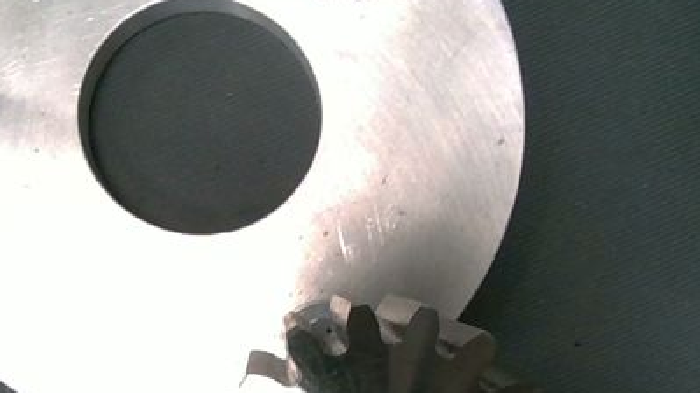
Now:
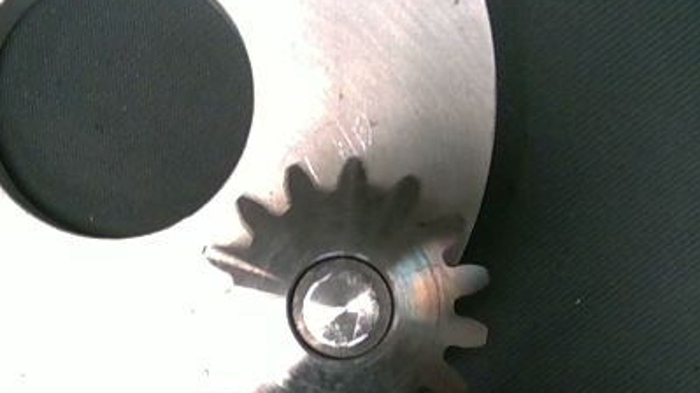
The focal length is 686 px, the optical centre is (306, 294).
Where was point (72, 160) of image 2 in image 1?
[147, 152]
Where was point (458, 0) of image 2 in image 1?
[502, 142]
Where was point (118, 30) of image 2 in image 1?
[223, 63]
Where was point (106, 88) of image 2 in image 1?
[196, 105]
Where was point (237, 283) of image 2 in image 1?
moved
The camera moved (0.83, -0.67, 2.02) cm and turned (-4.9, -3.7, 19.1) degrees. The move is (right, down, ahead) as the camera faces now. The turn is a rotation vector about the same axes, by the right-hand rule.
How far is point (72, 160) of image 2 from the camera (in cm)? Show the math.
Match in image 1: (147, 152)
Lens distortion: small
With the camera's turn undone = (147, 152) rotated by (4.9, 3.7, -19.1) degrees = (143, 147)
Shift in x = 143 − 72 = 71 px
Pixels from centre = 143 − 306 = -163 px
Depth = (focal length × move right − pixels from centre × move ahead) ÷ shift = (686 × 0.83 − (-163) × 2.02) ÷ 71 = (569.38 − (-329.26)) ÷ 71 = 898.64 ÷ 71 = 12.7 cm
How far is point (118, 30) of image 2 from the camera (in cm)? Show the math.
Match in image 1: (223, 63)
Lens distortion: small
With the camera's turn undone = (223, 63) rotated by (4.9, 3.7, -19.1) degrees = (183, 33)
Shift in x = 183 − 118 = 65 px
Pixels from centre = 183 − 306 = -123 px
Depth = (focal length × move right − pixels from centre × move ahead) ÷ shift = (686 × 0.83 − (-123) × 2.02) ÷ 65 = (569.38 − (-248.46)) ÷ 65 = 817.84 ÷ 65 = 12.6 cm
